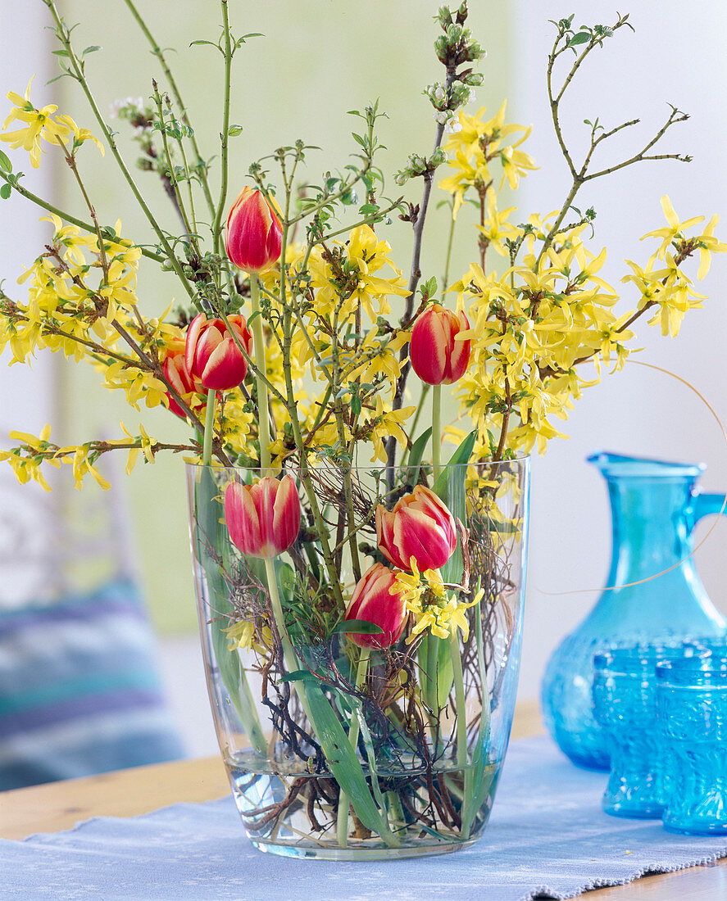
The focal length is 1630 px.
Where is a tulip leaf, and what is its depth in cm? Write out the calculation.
Position in the image: (219, 602)
Edges: (200, 469), (260, 750)
Size in the image = sqrt((260 - 200)**2 + (750 - 469)**2) = 287 px
Real size ~ 17.4 cm
Depth = focal length * real size / size in the image = 1630 * 17.4 / 287 = 98.8 cm
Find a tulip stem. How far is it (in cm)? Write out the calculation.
Position in the image: (353, 744)
Edges: (339, 844), (365, 646)
Size in the image = sqrt((365 - 339)**2 + (844 - 646)**2) = 200 px
Real size ~ 11.8 cm
Depth = focal length * real size / size in the image = 1630 * 11.8 / 200 = 96.2 cm
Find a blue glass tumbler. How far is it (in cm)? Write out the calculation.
Position in the image: (632, 727)
Edges: (630, 648), (634, 816)
Size in the image = sqrt((634 - 630)**2 + (816 - 648)**2) = 168 px
Real size ~ 11.3 cm
Depth = focal length * real size / size in the image = 1630 * 11.3 / 168 = 109.6 cm
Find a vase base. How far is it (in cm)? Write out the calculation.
Position in the image: (359, 852)
Edges: (252, 846), (473, 844)
Size in the image = sqrt((473 - 252)**2 + (846 - 844)**2) = 221 px
Real size ~ 13.3 cm
Depth = focal length * real size / size in the image = 1630 * 13.3 / 221 = 98.1 cm
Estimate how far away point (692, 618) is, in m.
1.164
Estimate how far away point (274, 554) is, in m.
0.942
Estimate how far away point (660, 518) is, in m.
1.166
